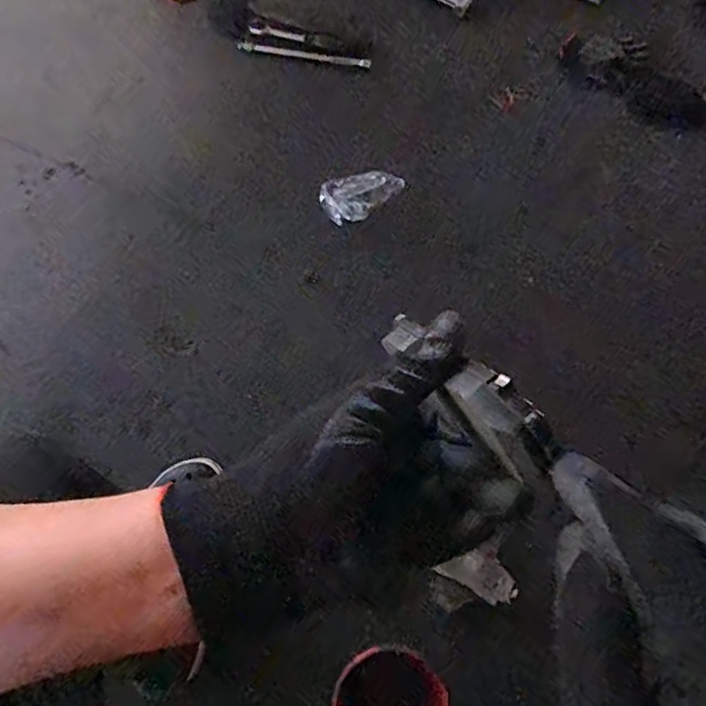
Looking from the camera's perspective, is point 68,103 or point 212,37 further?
point 68,103

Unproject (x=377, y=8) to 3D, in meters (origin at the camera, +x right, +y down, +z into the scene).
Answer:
(0.055, -0.759, 1.245)

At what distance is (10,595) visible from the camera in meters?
0.235

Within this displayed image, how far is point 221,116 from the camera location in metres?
1.212

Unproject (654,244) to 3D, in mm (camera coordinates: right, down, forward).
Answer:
(612, -222, 1139)

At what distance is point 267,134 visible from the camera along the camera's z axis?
123.2 cm

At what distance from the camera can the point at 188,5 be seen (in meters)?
1.194

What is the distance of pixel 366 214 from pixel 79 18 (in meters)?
0.887

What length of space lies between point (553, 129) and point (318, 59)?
51.8 cm

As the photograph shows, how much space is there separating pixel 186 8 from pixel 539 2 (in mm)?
765

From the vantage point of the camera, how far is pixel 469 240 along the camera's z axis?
1218mm

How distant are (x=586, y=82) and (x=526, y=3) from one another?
223 mm

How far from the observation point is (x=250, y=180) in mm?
1258

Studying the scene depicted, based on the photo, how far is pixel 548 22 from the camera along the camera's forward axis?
1.229 m

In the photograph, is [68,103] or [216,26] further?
[68,103]

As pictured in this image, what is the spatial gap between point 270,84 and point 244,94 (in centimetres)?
5.8

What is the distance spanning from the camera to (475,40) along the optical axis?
1.224 meters

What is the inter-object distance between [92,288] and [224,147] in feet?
1.342

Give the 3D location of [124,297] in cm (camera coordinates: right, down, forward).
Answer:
(-46.4, -11.3, 116.2)

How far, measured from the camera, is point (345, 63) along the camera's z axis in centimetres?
118.7
